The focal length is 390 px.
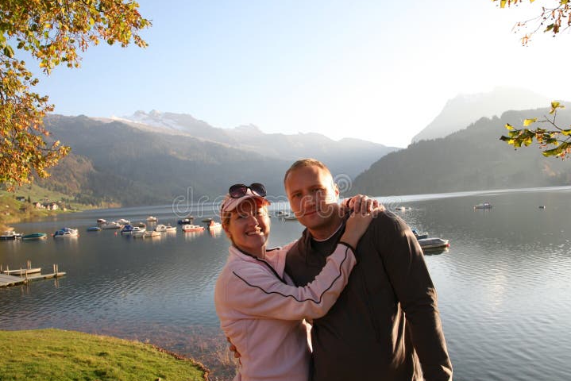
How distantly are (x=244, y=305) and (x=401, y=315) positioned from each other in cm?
139

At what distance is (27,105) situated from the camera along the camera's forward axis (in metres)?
11.2

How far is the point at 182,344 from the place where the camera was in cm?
2133

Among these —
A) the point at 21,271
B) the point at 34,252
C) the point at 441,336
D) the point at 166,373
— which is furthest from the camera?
the point at 34,252

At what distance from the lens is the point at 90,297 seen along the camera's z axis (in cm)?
3530

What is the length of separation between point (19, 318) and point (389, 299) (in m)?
33.2

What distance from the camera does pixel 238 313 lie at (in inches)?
142

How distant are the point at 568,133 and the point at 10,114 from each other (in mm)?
12190

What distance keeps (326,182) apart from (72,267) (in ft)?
190

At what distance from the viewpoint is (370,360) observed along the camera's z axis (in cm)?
322

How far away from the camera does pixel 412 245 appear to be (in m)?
3.12

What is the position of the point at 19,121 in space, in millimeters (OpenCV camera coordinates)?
(-7365, -1899, 10955)

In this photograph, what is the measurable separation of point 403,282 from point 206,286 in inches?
1411

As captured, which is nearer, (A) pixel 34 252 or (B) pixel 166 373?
(B) pixel 166 373

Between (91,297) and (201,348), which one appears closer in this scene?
(201,348)

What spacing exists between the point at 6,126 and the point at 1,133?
33cm

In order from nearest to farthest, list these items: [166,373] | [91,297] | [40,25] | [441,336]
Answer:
1. [441,336]
2. [40,25]
3. [166,373]
4. [91,297]

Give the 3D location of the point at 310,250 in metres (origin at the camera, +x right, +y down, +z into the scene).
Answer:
(0.25, 0.58, 3.75)

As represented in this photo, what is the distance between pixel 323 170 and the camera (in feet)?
12.3

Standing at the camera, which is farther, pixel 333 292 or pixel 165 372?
pixel 165 372

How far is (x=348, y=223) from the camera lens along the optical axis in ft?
11.1

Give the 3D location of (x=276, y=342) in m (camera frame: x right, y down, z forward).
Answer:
(-0.08, 1.40, 3.58)

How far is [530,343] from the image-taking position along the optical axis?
19.8 meters
